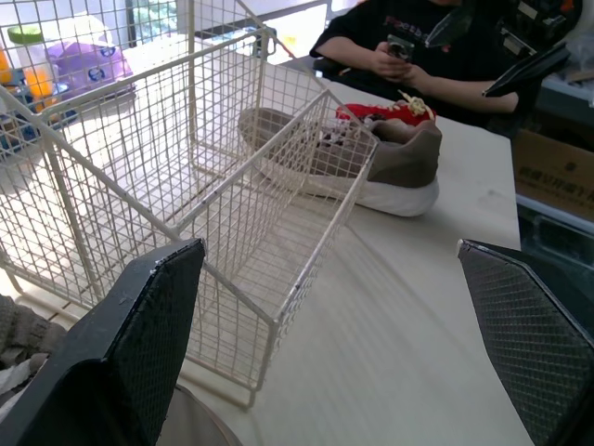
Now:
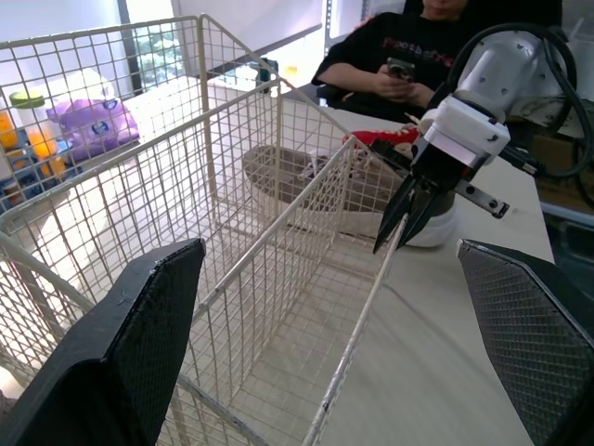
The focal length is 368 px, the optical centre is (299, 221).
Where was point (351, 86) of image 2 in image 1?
[348, 61]
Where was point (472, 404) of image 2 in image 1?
[431, 349]
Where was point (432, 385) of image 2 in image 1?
[398, 331]
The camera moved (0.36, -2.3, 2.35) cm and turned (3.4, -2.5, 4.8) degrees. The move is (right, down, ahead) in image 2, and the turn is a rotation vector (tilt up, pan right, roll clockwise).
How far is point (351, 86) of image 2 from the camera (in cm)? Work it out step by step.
In image 1: (348, 61)
Lens distortion: small
Corrected for the turn = (348, 61) rotated by (-3.4, 2.5, -4.8) degrees = (351, 81)
Disparity in y = 81 - 86 = -5 px, too small to triangulate
Depth ≈ 110.9 cm
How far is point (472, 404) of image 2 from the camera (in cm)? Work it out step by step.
In image 1: (431, 349)
Lens distortion: small
Corrected for the turn = (431, 349) rotated by (-3.4, 2.5, -4.8) degrees = (464, 364)
Disparity in y = 364 - 404 = -40 px
Pixels from centre = 364 - 221 = 143 px
Depth = (focal length × move down - pixels from centre × move ahead) / disparity = (368 × (-2.3) - 143 × 2.35) / (-40) = (-846.4 - 336.05) / (-40) = -1182.45 / (-40) = 29.6 cm
